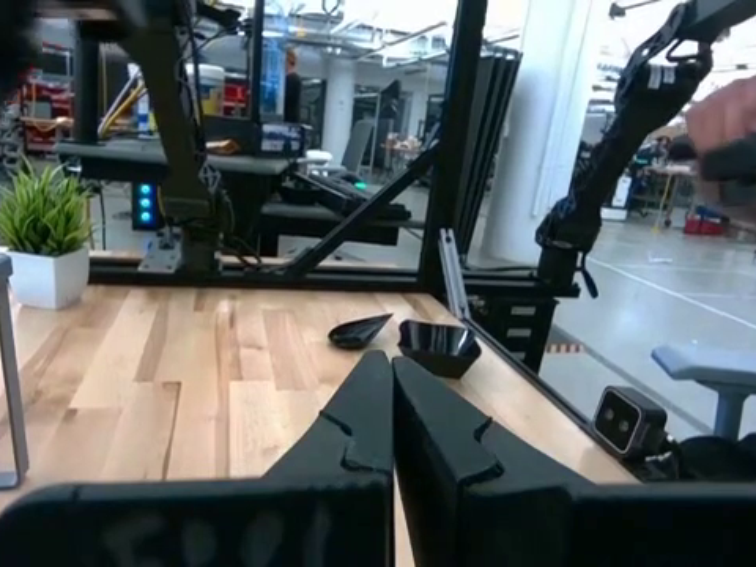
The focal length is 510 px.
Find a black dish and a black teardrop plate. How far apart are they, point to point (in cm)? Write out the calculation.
Black dish: at (441, 347), depth ≈ 57.7 cm
Black teardrop plate: at (353, 333), depth ≈ 62.2 cm
Difference across the image ≈ 10.0 cm
Depth difference = 62.2 − 57.7 = 4.5 cm
Total distance = √(difference across the image² + depth difference²) = √(10.0² + 4.5²) = 11.0 cm
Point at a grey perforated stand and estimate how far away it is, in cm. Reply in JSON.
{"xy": [739, 372], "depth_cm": 60.0}
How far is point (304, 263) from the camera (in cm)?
79.0
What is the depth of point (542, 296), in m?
0.88
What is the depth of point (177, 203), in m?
0.70
